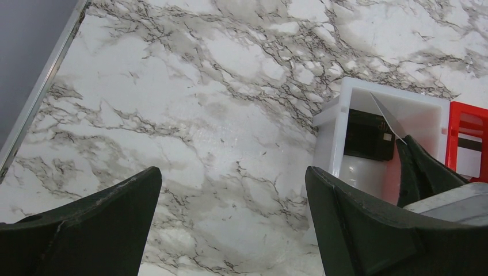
Q1. How much does the wrist need to advance for the fingertips to be even with the white bin located at <420, 111> (millimeters)? Answer in JSON.
A1. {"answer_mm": 120}

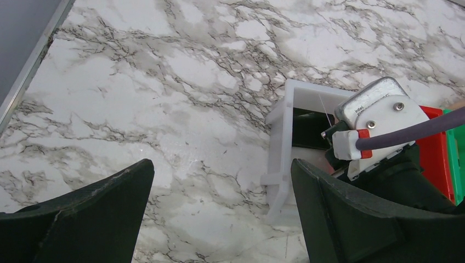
Q2. How much does the wrist need to advance for the fingertips to be even with the white bin located at <304, 93> (millimeters)? Answer in JSON.
A2. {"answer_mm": 156}

